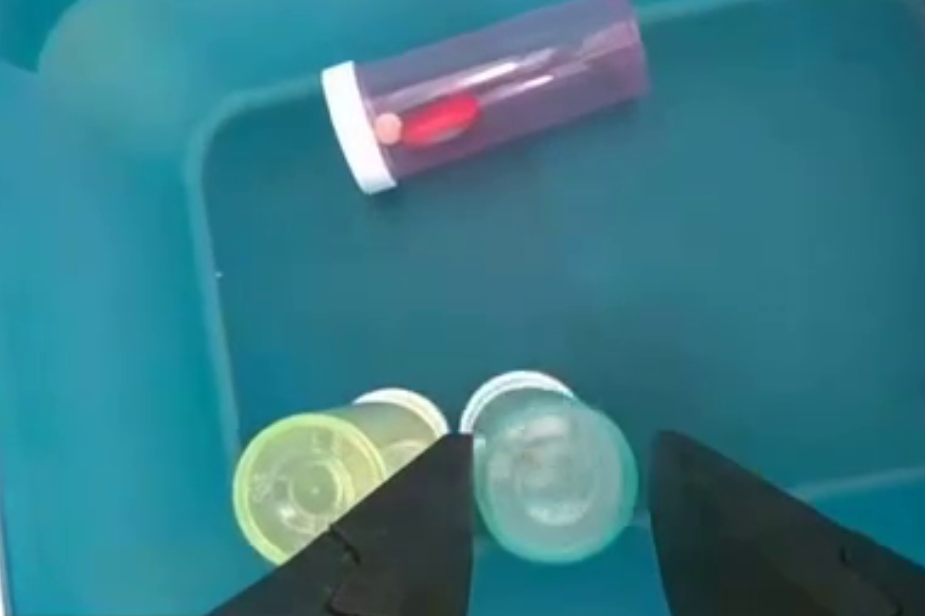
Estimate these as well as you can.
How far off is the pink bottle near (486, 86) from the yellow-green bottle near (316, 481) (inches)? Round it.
3 in.
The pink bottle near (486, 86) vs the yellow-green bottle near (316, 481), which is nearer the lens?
The yellow-green bottle.
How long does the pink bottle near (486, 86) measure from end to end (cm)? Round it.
6 cm.
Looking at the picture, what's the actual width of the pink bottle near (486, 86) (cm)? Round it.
2 cm.
